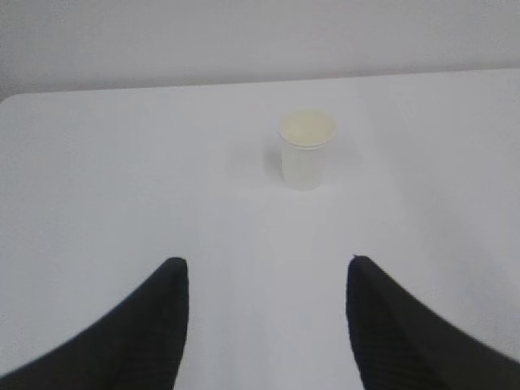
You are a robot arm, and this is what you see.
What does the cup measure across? Measured across, the cup comes to 0.052m.
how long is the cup The actual length of the cup is close to 0.100m.
